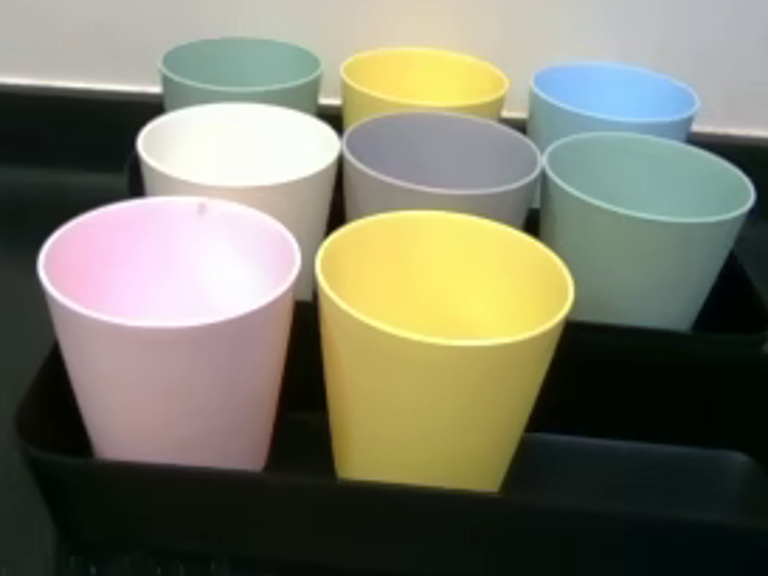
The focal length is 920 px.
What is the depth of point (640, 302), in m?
0.333
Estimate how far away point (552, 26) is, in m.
0.465
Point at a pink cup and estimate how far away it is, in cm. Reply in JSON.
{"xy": [173, 335], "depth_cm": 24.1}
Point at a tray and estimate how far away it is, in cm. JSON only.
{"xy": [693, 521], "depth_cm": 25.8}
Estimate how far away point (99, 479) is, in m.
0.265
